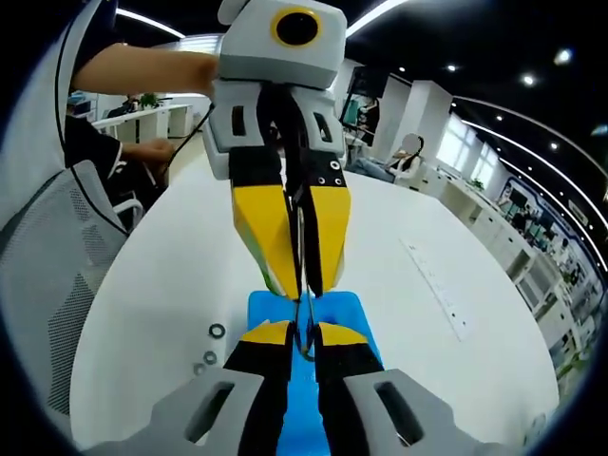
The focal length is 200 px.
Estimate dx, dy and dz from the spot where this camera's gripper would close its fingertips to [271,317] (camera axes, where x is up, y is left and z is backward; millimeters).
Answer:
(-32, 43, -80)

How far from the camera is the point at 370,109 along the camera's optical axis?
5.599 ft

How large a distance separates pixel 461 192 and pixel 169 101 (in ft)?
18.612

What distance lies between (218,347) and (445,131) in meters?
5.146

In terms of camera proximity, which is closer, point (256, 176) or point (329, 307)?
point (256, 176)

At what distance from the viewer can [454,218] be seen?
0.800 m

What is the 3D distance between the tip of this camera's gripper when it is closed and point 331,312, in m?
0.112

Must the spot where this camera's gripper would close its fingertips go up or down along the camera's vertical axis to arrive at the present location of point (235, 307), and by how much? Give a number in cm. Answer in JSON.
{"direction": "down", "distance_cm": 2.9}

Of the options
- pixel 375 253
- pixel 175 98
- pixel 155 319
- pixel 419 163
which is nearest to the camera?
pixel 155 319

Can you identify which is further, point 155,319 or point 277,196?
point 155,319

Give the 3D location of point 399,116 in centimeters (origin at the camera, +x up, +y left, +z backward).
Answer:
(272.1, -217.9, -376.5)

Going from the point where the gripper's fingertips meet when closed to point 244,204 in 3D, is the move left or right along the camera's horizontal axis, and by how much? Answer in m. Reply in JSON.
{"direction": "left", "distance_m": 0.028}

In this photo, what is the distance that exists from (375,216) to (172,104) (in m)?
4.796

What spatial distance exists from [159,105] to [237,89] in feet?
14.338

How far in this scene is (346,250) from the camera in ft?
1.233

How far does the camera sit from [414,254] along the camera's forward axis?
428 millimetres

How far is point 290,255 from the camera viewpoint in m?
0.078

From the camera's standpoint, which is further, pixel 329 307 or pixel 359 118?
pixel 359 118

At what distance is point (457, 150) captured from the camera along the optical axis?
3916 mm

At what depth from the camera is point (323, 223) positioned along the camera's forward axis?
84mm

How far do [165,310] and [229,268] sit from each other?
0.111 metres

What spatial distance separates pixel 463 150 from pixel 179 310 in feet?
20.501

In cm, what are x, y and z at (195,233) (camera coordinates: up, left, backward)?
(-0.1, 18.8, -30.4)

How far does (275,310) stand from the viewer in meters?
0.204

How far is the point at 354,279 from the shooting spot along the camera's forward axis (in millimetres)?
316

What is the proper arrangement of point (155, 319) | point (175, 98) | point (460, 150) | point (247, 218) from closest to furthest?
1. point (247, 218)
2. point (155, 319)
3. point (175, 98)
4. point (460, 150)

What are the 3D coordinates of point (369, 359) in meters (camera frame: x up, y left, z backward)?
(-0.051, -0.025, -0.067)
